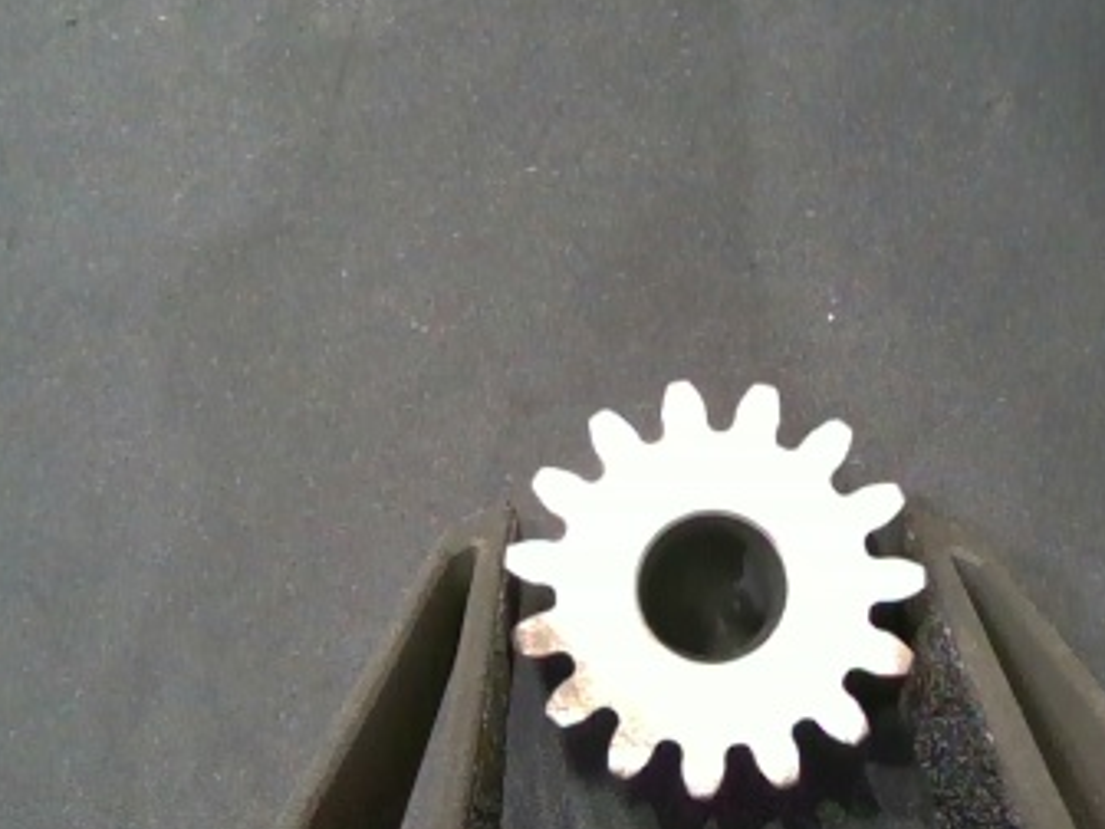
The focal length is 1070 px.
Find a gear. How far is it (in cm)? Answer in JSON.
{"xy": [715, 577], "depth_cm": 12.7}
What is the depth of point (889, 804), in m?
0.129
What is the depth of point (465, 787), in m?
0.083
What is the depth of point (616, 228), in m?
0.134
